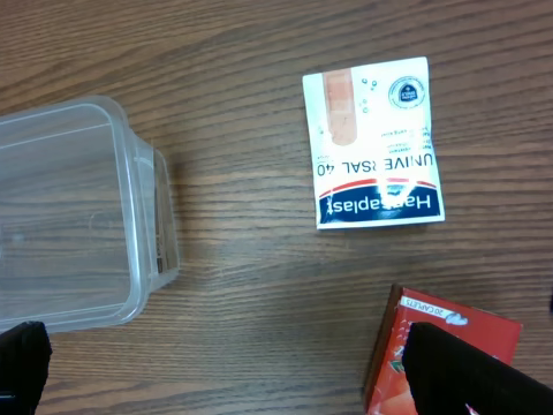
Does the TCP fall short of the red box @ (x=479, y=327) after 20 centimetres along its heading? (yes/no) No
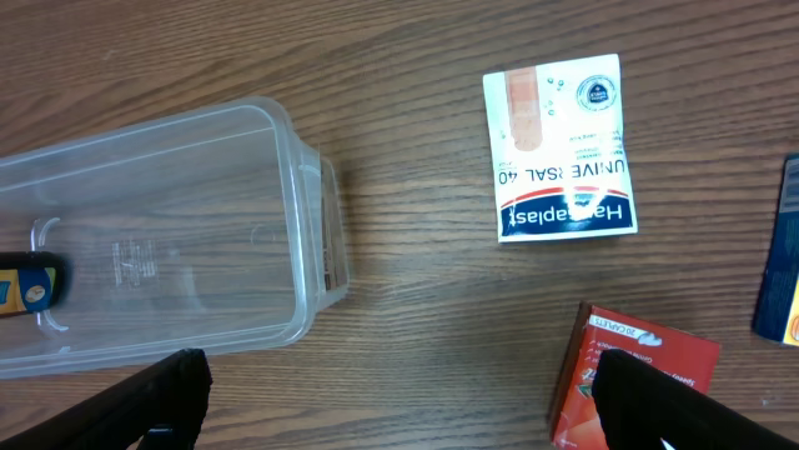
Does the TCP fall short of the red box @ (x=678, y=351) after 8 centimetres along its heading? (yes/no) Yes
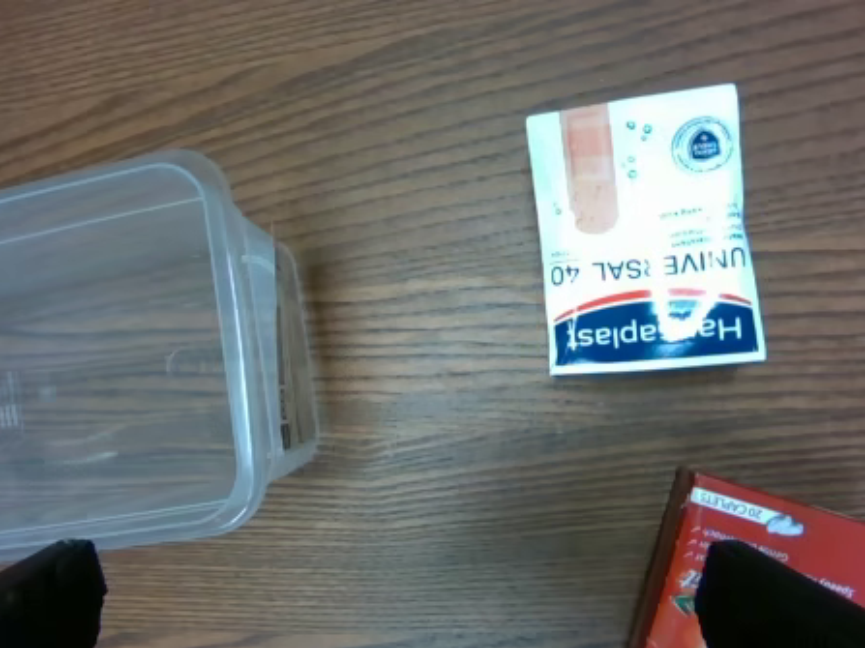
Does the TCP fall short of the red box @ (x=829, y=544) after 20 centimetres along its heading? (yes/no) No
